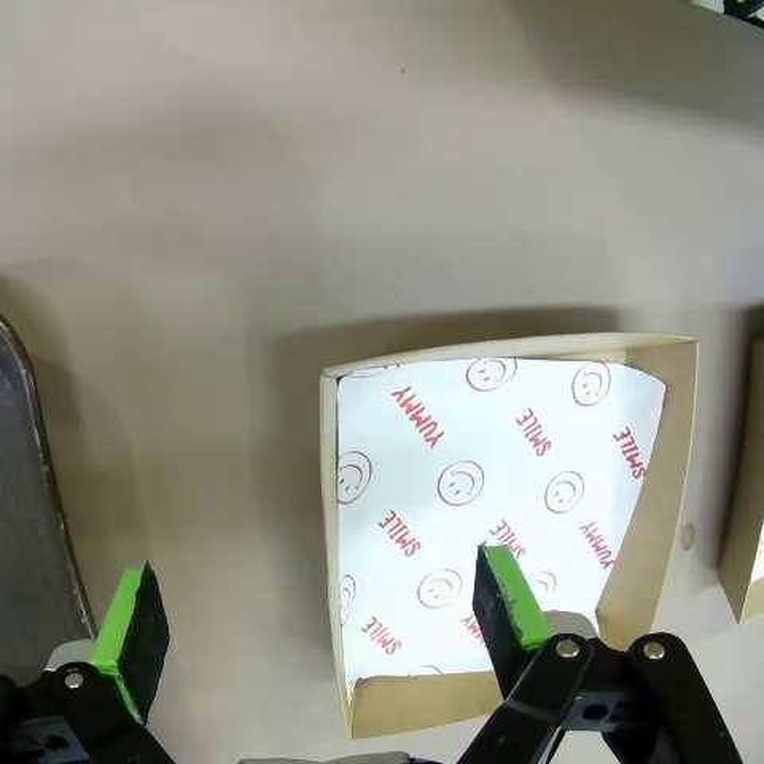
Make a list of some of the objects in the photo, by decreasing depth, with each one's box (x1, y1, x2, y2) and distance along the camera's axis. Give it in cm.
1. brown cardboard box: [320, 333, 697, 737], 20.8 cm
2. white printed paper liner: [337, 358, 664, 694], 20.3 cm

